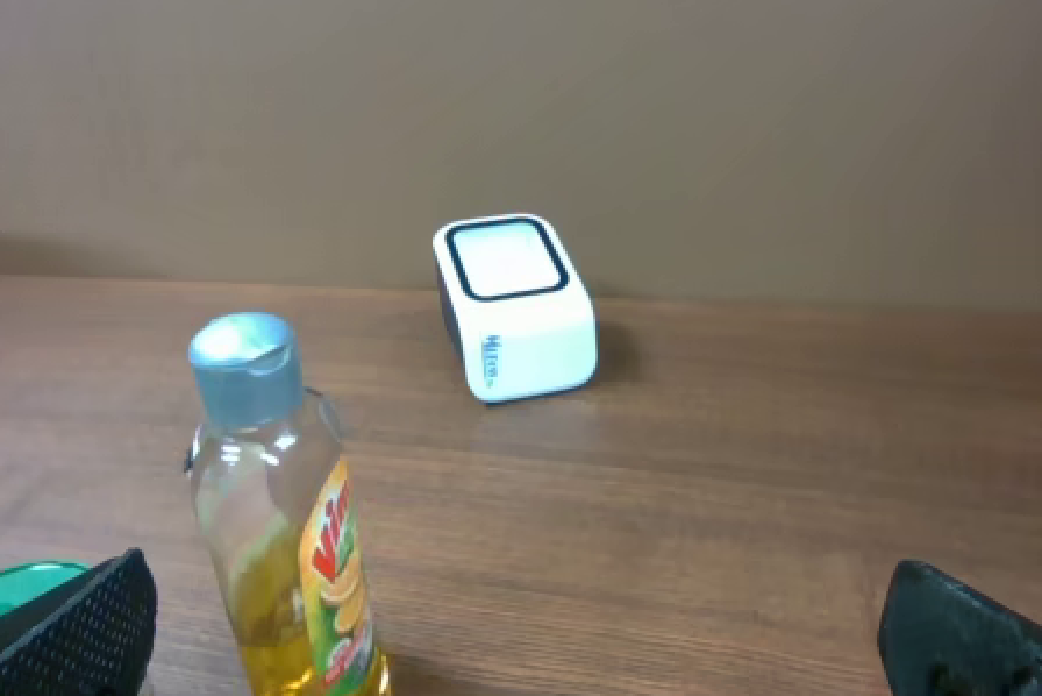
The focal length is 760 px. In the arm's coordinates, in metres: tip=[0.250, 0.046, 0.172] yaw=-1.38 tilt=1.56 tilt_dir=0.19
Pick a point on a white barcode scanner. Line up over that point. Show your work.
White barcode scanner: at (517, 306)
Going straight down, the gripper lands: below the image
Error right in the image ≈ -0.006 m
Error up in the image ≈ 0.369 m
Image right, in the arm's axes = (cos(yaw), sin(yaw)) = (cos(-1.38), sin(-1.38)) = (0.190, -0.982)
Image up, in the arm's axes = (-sin(yaw), cos(yaw)) = (0.982, 0.190)
Move = error right × image right + error up × image up = -0.006 × (0.190, -0.982) + 0.369 × (0.982, 0.190) = (0.361, 0.076) m
Goal = tip + move = (0.250, 0.046) + (0.361, 0.076) = (0.611, 0.122) m
Length of the move = √(0.361² + 0.076²) = 0.369 m
Lined up before moving (within 0.02 m)? 0.369 ≥ 0.02, so no
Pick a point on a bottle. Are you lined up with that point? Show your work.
Bottle: at (270, 471)
Going straight down, the gripper lands: below the image
Error right in the image ≈ -0.077 m
Error up in the image ≈ 0.114 m
Image right, in the arm's axes = (cos(yaw), sin(yaw)) = (cos(-1.38), sin(-1.38)) = (0.190, -0.982)
Image up, in the arm's axes = (-sin(yaw), cos(yaw)) = (0.982, 0.190)
Move = error right × image right + error up × image up = -0.077 × (0.190, -0.982) + 0.114 × (0.982, 0.190) = (0.097, 0.097) m
Goal = tip + move = (0.250, 0.046) + (0.097, 0.097) = (0.347, 0.143) m
Length of the move = √(0.097² + 0.097²) = 0.137 m
Lined up (within 0.02 m)? 0.137 ≥ 0.02, so no
